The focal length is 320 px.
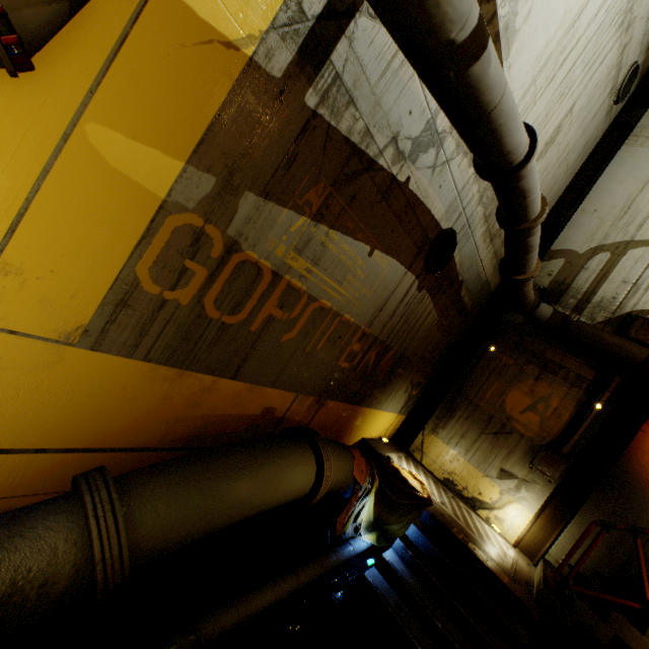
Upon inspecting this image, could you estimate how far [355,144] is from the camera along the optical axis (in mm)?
3479

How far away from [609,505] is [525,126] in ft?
24.5

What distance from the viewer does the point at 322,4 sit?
2.61 meters

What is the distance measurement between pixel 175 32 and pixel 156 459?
399 centimetres

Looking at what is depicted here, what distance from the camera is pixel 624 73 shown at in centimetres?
740

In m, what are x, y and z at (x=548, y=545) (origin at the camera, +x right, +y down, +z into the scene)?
(4.61, 4.55, 6.70)

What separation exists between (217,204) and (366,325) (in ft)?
10.5

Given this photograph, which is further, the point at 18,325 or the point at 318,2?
the point at 318,2

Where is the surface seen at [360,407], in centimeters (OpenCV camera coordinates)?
(75, 172, 676)

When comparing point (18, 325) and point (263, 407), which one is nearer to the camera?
point (18, 325)

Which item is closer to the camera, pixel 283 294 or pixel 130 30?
pixel 130 30

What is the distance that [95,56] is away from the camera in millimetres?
1938

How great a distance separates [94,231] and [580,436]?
363 inches

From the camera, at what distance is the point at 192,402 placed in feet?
12.2

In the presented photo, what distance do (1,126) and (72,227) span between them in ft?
2.03

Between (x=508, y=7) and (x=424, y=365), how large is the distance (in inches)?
251

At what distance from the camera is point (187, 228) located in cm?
276

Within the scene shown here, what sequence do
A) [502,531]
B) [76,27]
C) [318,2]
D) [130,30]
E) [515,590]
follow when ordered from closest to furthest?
[76,27], [130,30], [318,2], [515,590], [502,531]

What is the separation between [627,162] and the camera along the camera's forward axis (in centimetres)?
814

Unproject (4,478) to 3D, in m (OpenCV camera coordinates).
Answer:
(-2.73, 1.31, 2.77)

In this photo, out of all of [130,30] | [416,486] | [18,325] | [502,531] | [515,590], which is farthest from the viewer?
[502,531]

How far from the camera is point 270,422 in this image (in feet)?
16.1

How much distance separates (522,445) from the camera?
24.9 feet
